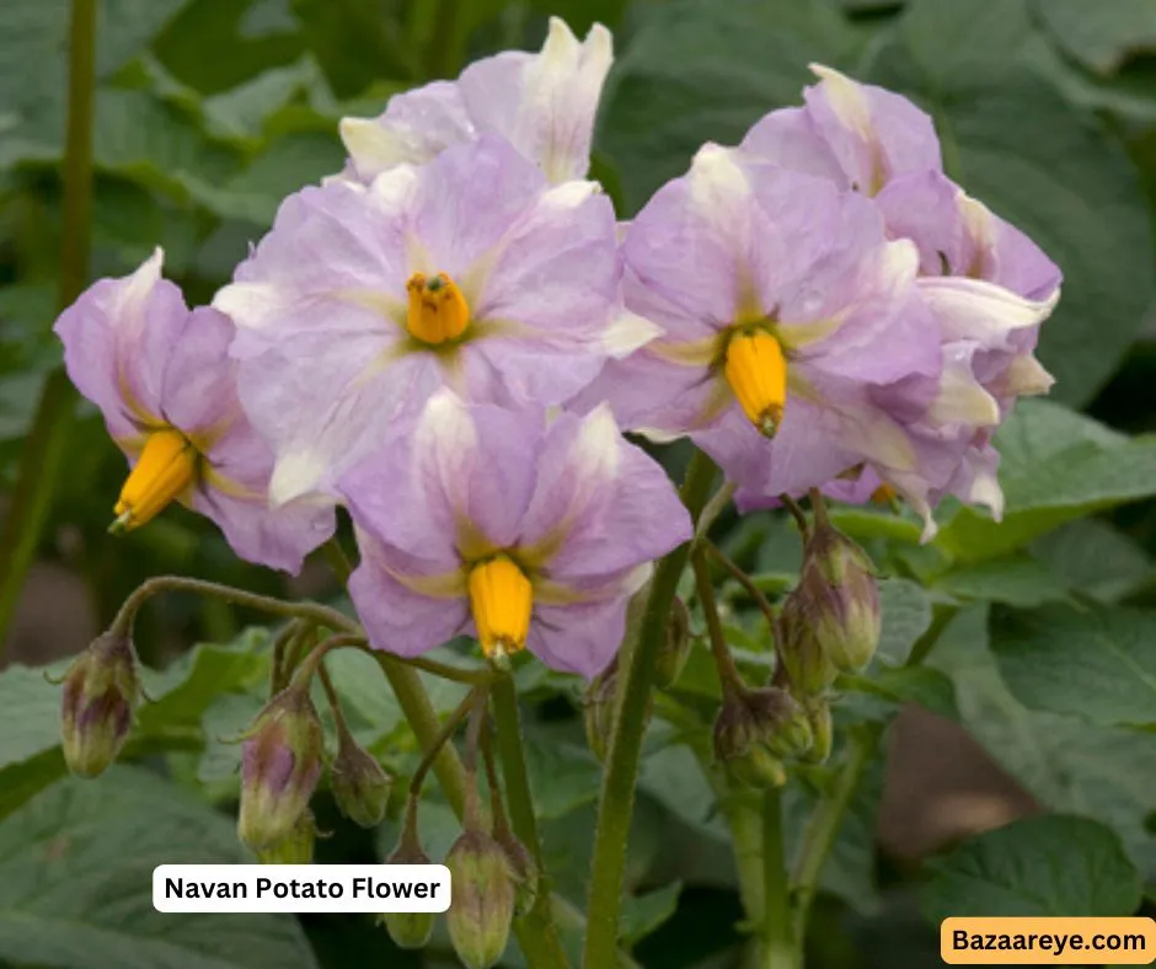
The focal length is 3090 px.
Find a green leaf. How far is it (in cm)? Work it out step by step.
Pixel: (1034, 873)
Edges: (926, 885), (1133, 866)
Span in the image = √((1133 - 926)² + (885 - 866)²) = 208 px
Actual span ≈ 2.3 cm
Depth = focal length × actual span / span in the image = 3090 × 2.3 / 208 = 34.2 cm
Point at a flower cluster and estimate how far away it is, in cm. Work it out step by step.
Pixel: (566, 344)
Edges: (108, 418), (1053, 271)
Span in the image = √((1053 - 108)² + (418 - 271)²) = 956 px
Actual span ≈ 8.0 cm
Depth = focal length × actual span / span in the image = 3090 × 8.0 / 956 = 25.9 cm
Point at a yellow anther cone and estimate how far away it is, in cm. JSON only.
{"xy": [501, 606], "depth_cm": 25.2}
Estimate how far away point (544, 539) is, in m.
0.257
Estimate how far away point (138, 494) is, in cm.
26.8
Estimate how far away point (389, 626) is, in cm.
25.6
